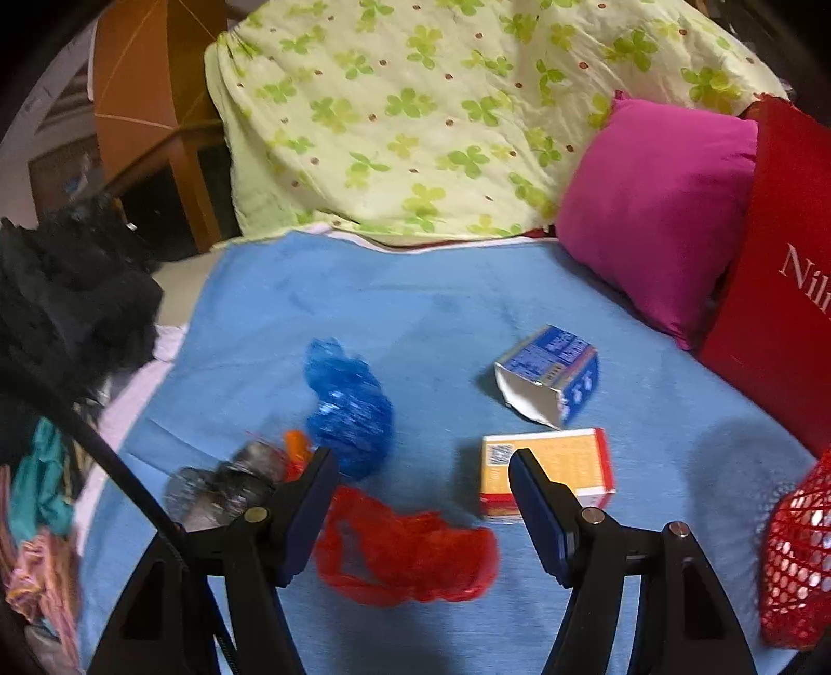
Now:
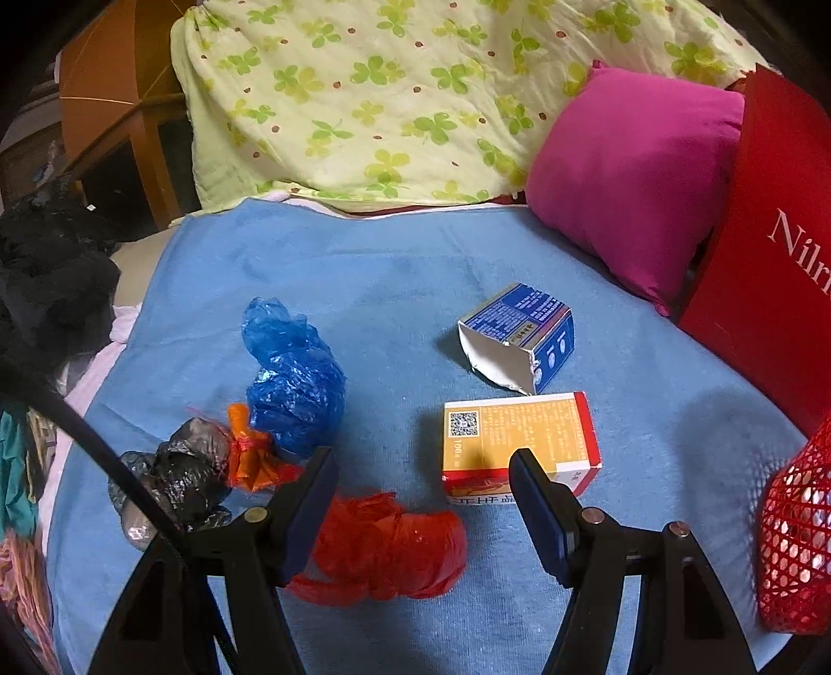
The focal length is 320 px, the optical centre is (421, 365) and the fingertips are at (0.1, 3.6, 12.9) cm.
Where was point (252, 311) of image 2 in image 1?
[313, 351]
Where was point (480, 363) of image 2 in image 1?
[514, 400]
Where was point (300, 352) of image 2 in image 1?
[357, 388]
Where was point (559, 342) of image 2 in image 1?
[585, 380]
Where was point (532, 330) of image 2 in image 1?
[561, 371]
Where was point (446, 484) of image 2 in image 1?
[484, 505]
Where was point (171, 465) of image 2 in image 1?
[232, 483]
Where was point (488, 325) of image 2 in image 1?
[523, 367]
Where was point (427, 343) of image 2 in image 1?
[468, 381]
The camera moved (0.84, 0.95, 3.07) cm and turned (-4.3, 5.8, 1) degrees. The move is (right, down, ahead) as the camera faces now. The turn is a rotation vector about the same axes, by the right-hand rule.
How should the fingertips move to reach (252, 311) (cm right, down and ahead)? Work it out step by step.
Match in image 1: (313, 351)
Lens distortion: too large to triangulate
Estimated depth ≈ 18.8 cm
Right of the camera ≈ -11.2 cm
Down from the camera ≈ -3.6 cm
Offset = (right, down, depth) − fingertips = (-11.2, -3.6, 18.8) − (0.1, 3.6, 12.9) = (-11.3, -7.2, 5.9) cm
Between the fingers? no
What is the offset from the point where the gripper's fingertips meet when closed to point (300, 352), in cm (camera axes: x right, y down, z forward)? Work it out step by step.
Match in image 1: (357, 388)
Lens distortion: too large to triangulate
Estimated depth ≈ 20.5 cm
Right of the camera ≈ -8.1 cm
Down from the camera ≈ -0.9 cm
Offset = (right, down, depth) − fingertips = (-8.1, -0.9, 20.5) − (0.1, 3.6, 12.9) = (-8.2, -4.5, 7.6) cm
Between the fingers? no
